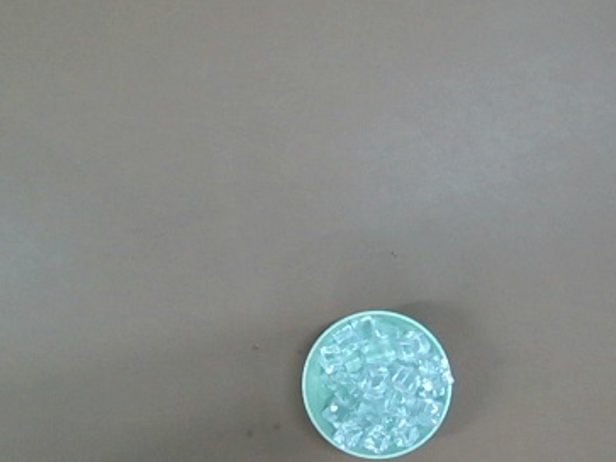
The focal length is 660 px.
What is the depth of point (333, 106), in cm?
63.1
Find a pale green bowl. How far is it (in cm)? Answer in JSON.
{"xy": [314, 403], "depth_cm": 59.5}
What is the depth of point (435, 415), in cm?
59.1
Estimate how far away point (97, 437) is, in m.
0.642
